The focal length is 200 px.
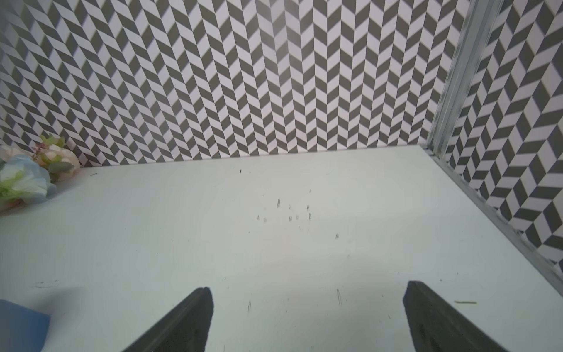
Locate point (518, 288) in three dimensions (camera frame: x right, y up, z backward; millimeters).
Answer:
(256, -112, -215)

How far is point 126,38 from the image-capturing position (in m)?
0.37

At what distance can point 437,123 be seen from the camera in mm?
444

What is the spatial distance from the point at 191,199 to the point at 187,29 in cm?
29.1

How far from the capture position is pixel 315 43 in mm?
377

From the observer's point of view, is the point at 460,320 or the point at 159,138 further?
the point at 159,138

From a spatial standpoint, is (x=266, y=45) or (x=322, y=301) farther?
(x=266, y=45)

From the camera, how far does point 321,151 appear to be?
0.48 meters

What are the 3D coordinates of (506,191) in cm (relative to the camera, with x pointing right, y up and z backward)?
(36.0, -1.9, -31.8)

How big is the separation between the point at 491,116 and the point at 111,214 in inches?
26.77

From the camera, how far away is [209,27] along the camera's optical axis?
0.36 meters

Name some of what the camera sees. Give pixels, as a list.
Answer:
- dispenser (21, 326)

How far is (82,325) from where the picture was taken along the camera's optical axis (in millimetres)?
212

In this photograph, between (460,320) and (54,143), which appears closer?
(460,320)

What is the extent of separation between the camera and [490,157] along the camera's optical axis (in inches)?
13.55

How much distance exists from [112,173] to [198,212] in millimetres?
287

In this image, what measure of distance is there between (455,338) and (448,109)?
492 millimetres

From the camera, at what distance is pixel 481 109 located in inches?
14.06
